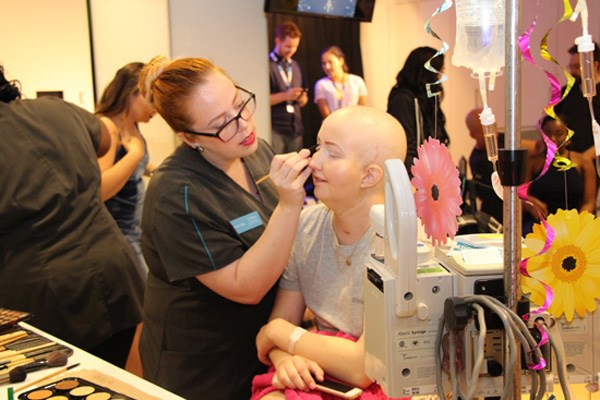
* **the person in background near (126, 154) camera range:** 11.5 feet
* **the black eyeglasses actual length:** 0.5 feet
